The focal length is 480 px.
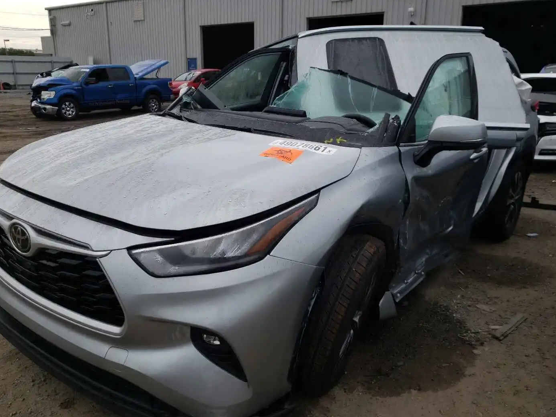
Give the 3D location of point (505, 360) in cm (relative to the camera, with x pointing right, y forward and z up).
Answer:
(126, 271, -84)

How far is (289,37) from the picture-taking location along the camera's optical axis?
12.0 feet

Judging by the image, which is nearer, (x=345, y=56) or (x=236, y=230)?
(x=236, y=230)

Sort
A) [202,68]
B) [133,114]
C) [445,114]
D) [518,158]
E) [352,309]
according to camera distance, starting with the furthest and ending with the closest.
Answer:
1. [202,68]
2. [133,114]
3. [518,158]
4. [445,114]
5. [352,309]

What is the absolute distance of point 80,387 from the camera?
1758mm

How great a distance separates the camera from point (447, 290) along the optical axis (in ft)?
11.6

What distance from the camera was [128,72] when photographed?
51.1 ft

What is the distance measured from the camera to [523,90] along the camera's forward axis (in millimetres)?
4319

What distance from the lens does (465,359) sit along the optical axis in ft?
8.87

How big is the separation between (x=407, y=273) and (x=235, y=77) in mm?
1935

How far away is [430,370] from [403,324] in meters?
0.47

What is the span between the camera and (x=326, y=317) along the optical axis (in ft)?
6.31

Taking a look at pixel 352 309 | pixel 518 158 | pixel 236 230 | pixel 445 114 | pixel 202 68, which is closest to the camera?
pixel 236 230

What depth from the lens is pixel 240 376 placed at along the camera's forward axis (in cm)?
166

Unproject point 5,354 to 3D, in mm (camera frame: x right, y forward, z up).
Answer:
(-1477, 2556, -792)

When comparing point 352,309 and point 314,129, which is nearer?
point 352,309

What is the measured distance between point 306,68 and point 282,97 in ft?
1.36

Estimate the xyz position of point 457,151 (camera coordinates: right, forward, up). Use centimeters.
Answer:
(110, 300, 35)

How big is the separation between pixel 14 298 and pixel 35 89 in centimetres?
1432

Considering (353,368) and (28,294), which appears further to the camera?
(353,368)

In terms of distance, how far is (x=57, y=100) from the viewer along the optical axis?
45.3 ft

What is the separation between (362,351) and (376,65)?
1707mm

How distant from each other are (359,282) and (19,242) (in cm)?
137
